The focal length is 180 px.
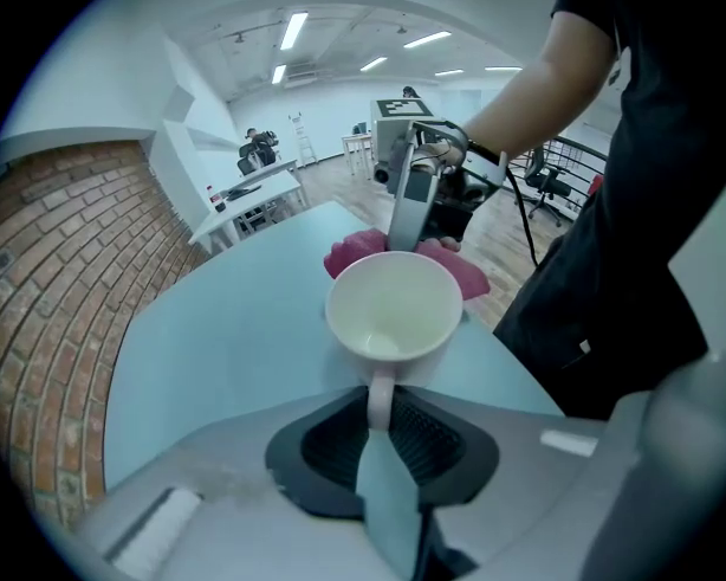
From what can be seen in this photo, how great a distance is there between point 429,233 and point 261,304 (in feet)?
0.832

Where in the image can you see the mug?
(395, 304)

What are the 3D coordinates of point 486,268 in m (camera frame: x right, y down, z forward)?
(1.023, -0.195, 1.294)

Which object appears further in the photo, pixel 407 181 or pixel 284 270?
pixel 284 270

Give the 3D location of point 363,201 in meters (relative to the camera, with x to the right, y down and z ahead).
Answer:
(0.002, -1.221, 2.316)

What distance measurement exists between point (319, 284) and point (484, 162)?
9.98 inches

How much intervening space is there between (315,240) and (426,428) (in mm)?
348

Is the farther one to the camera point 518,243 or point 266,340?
point 518,243

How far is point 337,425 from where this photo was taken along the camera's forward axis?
0.071 m

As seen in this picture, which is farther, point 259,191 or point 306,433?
point 259,191

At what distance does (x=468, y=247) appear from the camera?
1.471m

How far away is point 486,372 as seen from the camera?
13.9 centimetres

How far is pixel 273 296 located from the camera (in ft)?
0.866

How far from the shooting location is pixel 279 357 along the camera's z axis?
195 mm

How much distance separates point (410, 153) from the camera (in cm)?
12.5

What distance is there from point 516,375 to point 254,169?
3304 millimetres

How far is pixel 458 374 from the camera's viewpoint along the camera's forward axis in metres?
0.145

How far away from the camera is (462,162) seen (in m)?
0.135
